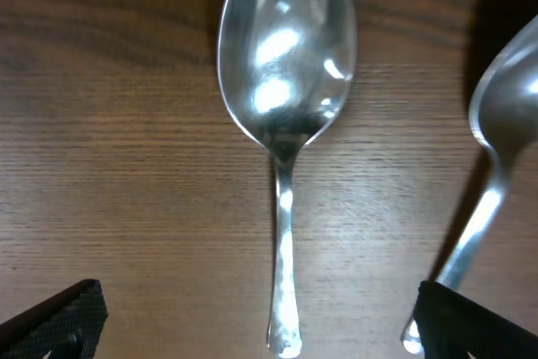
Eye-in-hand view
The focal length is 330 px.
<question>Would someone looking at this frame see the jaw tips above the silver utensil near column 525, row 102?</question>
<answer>no</answer>
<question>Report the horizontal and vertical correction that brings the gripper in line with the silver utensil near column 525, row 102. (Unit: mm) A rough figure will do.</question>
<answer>89 mm to the right / 49 mm up</answer>
